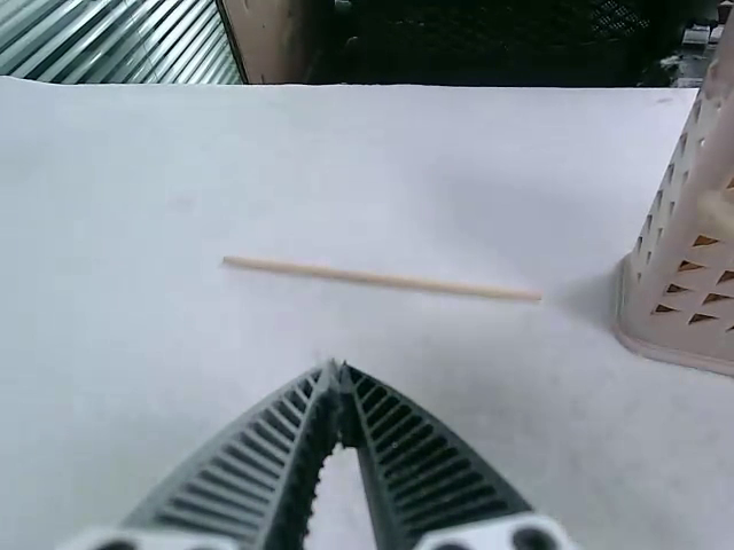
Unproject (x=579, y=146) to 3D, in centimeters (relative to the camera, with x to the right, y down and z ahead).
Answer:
(14.3, -8.6, 35.2)

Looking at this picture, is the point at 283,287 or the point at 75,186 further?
the point at 75,186

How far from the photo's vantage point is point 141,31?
0.71m

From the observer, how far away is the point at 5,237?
367 mm

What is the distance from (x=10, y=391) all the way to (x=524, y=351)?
0.28 meters

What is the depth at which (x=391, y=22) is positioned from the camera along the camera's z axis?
0.72m

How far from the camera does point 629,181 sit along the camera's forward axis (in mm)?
324

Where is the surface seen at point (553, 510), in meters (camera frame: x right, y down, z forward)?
(0.075, 0.097, 0.212)

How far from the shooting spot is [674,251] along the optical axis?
22.5 cm

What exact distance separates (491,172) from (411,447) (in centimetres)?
27.6

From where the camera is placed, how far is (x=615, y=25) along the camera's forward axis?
0.65 meters

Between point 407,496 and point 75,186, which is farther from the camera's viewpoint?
point 75,186

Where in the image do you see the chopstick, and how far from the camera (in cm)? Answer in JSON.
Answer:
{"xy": [379, 279], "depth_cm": 30.1}

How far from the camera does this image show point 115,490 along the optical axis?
242 mm

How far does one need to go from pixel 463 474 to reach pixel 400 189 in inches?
10.70

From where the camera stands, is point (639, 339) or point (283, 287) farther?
point (283, 287)

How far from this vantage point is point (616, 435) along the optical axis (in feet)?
0.75

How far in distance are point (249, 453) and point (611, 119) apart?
359 millimetres
